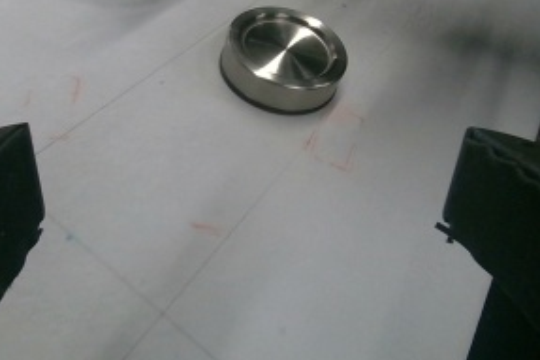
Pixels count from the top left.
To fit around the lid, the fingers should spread 7 centimetres.
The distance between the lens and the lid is 23 centimetres.
